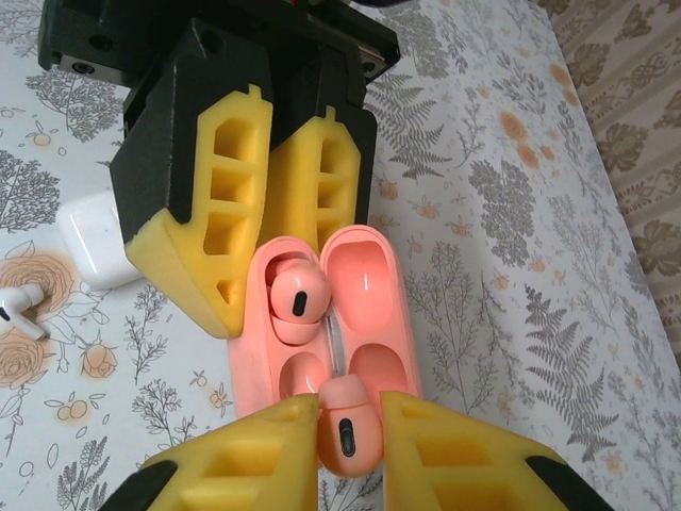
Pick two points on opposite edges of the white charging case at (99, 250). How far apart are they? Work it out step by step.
True size ≈ 5.7 cm
Opposite edges: (81, 198), (112, 287)
Apparent size = √((112 - 81)² + (287 - 198)²) = 94 px
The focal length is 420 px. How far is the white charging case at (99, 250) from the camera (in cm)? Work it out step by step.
Distance from the camera = focal length × true size / apparent size = 420 × 5.7 / 94 = 25.5 cm
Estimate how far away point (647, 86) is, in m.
0.509
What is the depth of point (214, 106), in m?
0.097
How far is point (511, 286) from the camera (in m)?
0.389
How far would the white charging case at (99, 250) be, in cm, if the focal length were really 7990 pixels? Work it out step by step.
Distance from the camera = focal length × true size / apparent size = 7990 × 5.7 / 94 = 484.5 cm
